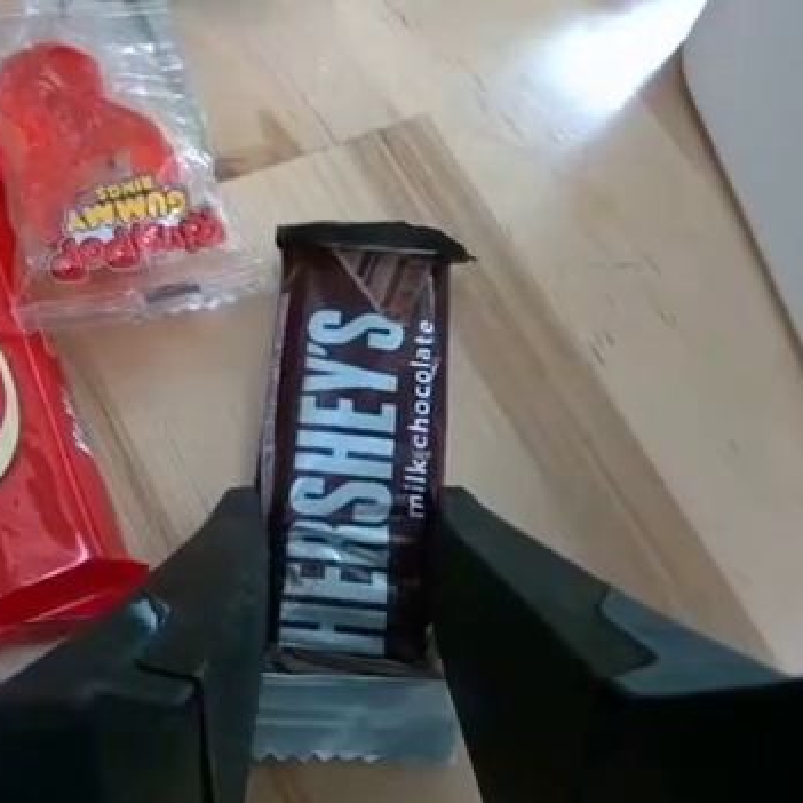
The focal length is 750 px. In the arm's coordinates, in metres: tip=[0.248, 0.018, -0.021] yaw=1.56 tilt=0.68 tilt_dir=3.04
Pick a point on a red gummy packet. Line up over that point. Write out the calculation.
Red gummy packet: at (94, 165)
Where the gripper would land: (364, 535)
Gap right in the image ≈ -0.042 m
Gap up in the image ≈ 0.057 m
Image right, in the arm's axes = (cos(yaw), sin(yaw)) = (cos(1.56), sin(1.56)) = (0.011, 1.000)
Image up, in the arm's axes = (-sin(yaw), cos(yaw)) = (-1.000, 0.011)
Move = gap right × image right + gap up × image up = -0.042 × (0.011, 1.000) + 0.057 × (-1.000, 0.011) = (-0.057, -0.041) m
New position = tip + move = (0.248, 0.018) + (-0.057, -0.041) = (0.191, -0.023) m
Distance to move = √((-0.057)² + (-0.041)²) = 0.070 m
Lined up to begin with (within 0.02 m)? 0.070 ≥ 0.02, so no
